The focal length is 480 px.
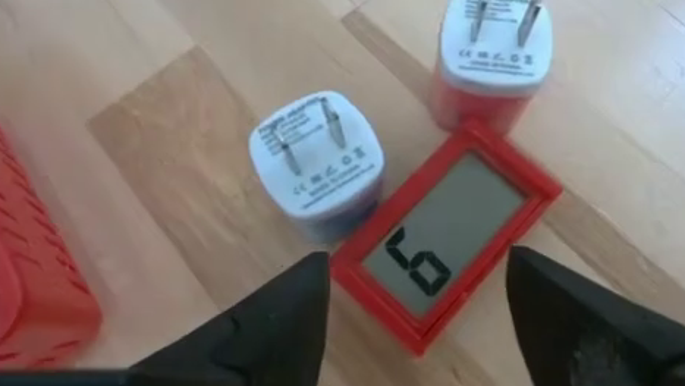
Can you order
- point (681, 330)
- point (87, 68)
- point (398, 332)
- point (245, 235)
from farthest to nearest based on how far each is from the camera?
point (87, 68)
point (245, 235)
point (398, 332)
point (681, 330)

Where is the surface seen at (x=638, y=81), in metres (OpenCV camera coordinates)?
(0.102, -0.038, 0.155)

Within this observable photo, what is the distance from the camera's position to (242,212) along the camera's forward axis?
15.3 centimetres

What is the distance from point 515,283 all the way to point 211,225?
0.095m

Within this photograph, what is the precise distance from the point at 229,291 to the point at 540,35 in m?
0.115

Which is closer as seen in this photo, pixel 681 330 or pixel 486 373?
pixel 681 330

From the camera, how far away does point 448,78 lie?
0.420ft

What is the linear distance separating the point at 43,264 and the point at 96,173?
0.057m

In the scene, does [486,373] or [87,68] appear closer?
[486,373]

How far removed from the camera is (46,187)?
162mm

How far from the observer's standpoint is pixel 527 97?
0.126 meters

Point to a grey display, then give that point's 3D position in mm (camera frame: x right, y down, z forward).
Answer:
(446, 245), at (29, 14, 129)

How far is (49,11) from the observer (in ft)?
0.609

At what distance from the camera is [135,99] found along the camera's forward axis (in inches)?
6.68

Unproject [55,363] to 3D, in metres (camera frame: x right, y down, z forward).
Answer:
(-0.074, 0.044, 0.129)

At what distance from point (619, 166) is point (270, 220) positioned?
113mm

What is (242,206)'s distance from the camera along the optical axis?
154 millimetres

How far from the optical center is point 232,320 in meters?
0.072
